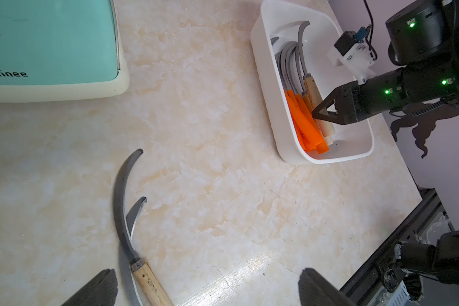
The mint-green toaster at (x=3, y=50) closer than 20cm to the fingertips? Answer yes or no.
No

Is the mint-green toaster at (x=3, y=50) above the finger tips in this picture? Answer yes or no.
Yes

